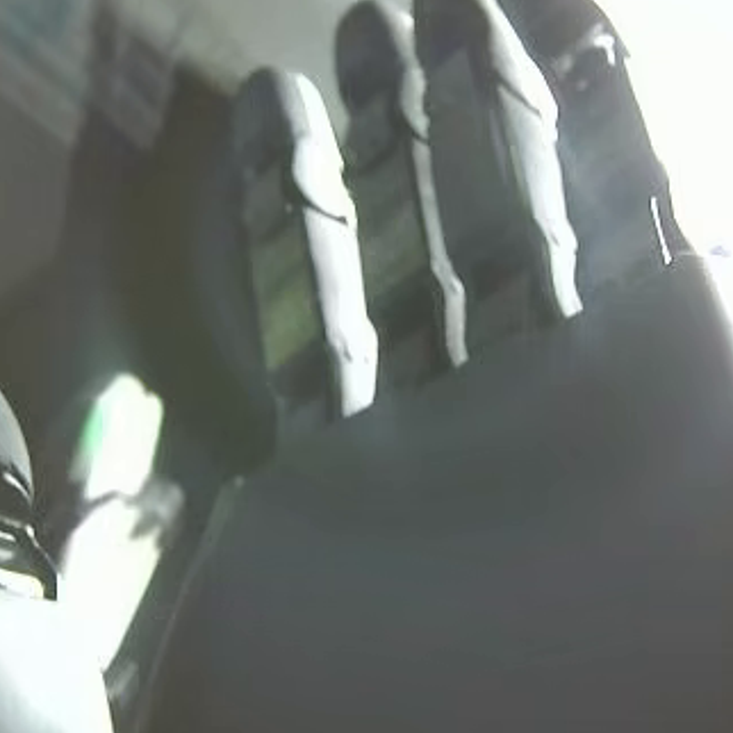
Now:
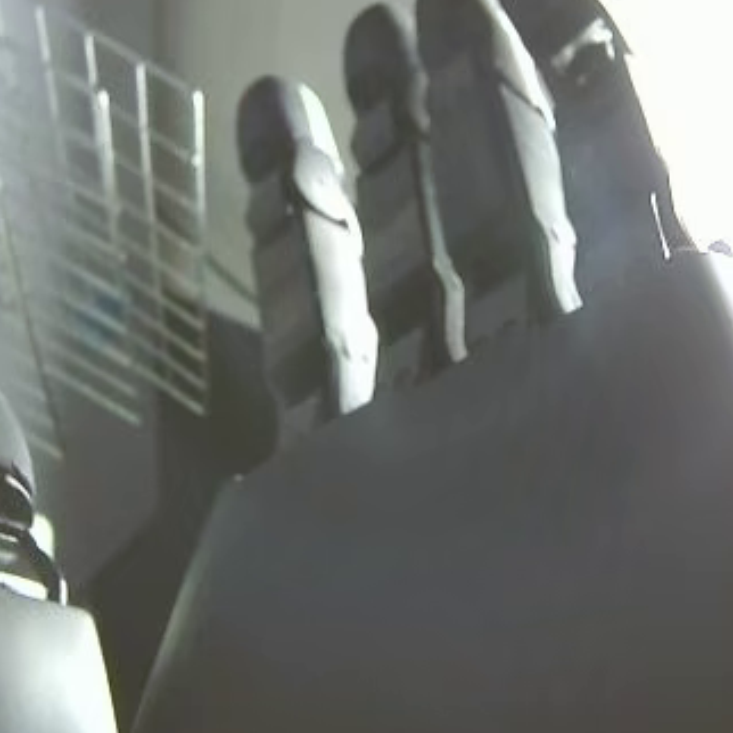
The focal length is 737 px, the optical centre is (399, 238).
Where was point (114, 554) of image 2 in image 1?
[8, 282]
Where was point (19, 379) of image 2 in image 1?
out of view
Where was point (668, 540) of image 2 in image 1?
on the gripper
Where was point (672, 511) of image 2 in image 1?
on the gripper
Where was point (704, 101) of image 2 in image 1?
out of view
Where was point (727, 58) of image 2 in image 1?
out of view
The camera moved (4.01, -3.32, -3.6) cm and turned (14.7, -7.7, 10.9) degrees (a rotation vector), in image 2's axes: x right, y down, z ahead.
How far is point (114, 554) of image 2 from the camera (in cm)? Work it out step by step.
In image 1: (8, 282)
Lens distortion: small
With the camera's turn undone = (8, 282) rotated by (-14.7, 7.7, -10.9) degrees = (141, 535)
Disparity in x = 141 - 114 = 27 px
Pixels from centre = 141 - 399 = -258 px
Depth = (focal length * move right - pixels from centre * move ahead) / disparity = (737 * 4.01 - (-258) * (-3.6)) / 27 = (2955.37 - 928.8) / 27 = 2026.57 / 27 = 75.1 cm
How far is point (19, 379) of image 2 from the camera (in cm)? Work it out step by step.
In image 1: out of view, so can't triangulate
Depth: about 49.6 cm
